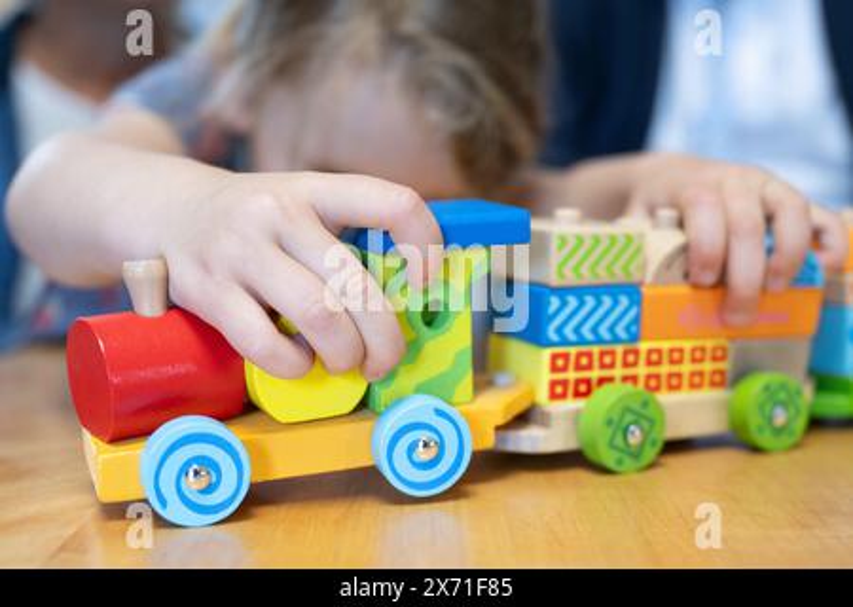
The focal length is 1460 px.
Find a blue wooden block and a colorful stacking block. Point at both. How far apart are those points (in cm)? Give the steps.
Blue wooden block: pixel (465, 226), depth ≈ 42.7 cm
Colorful stacking block: pixel (613, 367), depth ≈ 47.3 cm
Gap in the image plane ≈ 6.5 cm
Depth gap = 47.3 - 42.7 = 4.6 cm
Straight-line distance = sqrt(gap in the image plane^2 + depth gap^2) = sqrt(6.5^2 + 4.6^2) = 8.0 cm
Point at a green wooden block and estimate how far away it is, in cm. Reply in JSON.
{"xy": [431, 329], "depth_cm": 44.2}
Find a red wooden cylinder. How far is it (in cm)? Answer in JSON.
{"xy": [150, 372], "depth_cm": 41.3}
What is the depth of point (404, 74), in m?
0.582
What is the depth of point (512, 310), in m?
0.476
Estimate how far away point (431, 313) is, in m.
0.445
